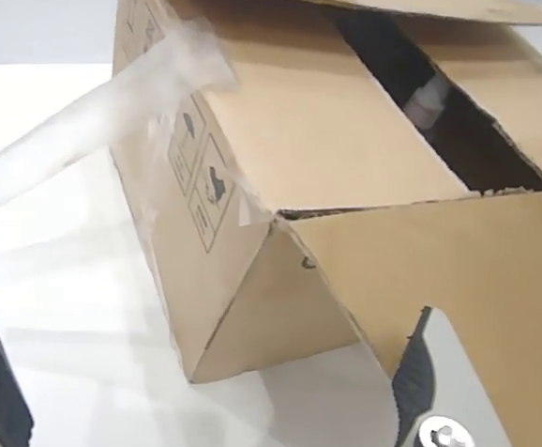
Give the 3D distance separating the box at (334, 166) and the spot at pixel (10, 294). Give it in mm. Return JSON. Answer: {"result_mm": 222}
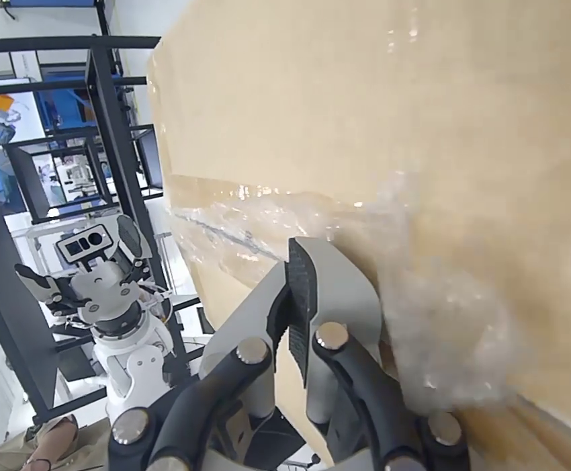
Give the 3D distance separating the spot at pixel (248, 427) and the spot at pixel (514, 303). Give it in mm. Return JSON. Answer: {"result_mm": 71}
